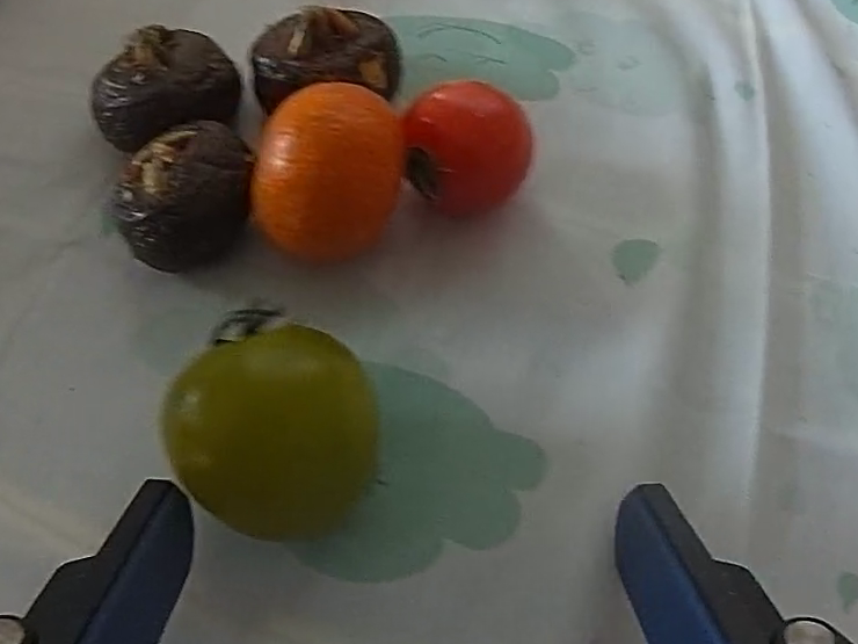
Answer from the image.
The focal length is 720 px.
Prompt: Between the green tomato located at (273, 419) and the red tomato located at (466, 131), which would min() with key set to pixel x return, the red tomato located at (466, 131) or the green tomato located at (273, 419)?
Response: The green tomato

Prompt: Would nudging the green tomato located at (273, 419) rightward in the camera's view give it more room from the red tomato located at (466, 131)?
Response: No

